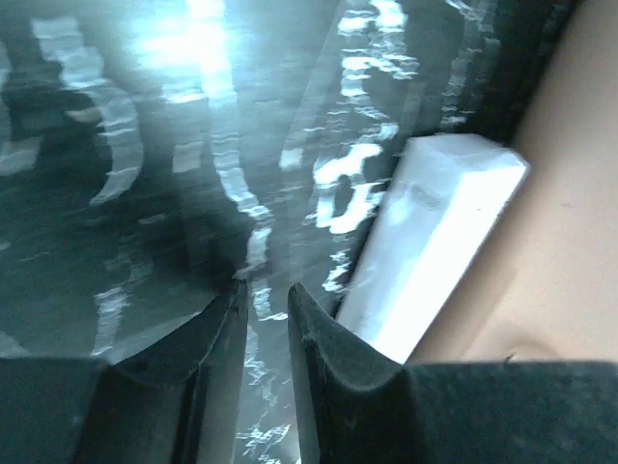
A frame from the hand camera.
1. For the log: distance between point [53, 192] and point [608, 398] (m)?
Just about 0.095 meters.
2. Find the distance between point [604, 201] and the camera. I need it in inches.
Close to 5.4 inches.
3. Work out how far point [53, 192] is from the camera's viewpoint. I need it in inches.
It's 3.3 inches away.
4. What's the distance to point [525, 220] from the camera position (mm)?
165 millimeters from the camera.
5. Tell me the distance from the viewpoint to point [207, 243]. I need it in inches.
4.8 inches, roughly.
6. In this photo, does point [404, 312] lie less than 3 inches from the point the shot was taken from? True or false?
False
